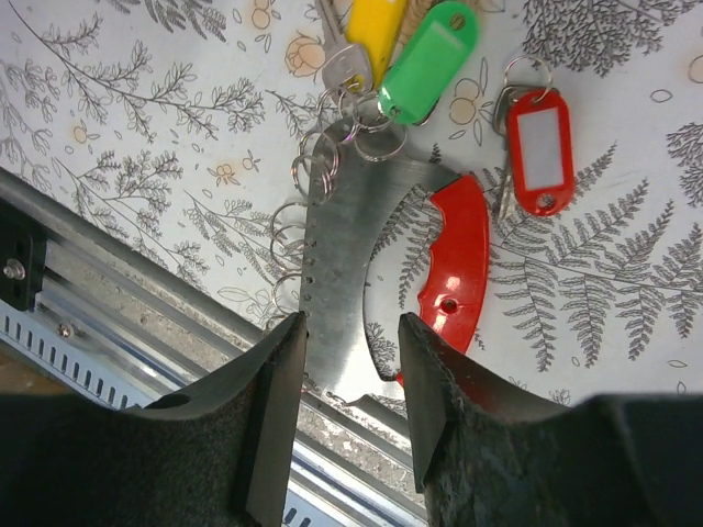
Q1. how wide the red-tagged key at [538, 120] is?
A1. My estimate is 2.2 cm.

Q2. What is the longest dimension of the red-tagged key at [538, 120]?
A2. I make the red-tagged key at [538, 120] about 4.8 cm.

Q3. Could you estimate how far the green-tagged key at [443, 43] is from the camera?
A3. It's about 16.3 cm away.

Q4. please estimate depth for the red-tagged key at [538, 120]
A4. Approximately 16.3 cm.

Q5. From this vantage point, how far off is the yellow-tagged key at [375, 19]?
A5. The yellow-tagged key at [375, 19] sits about 16.3 cm away.

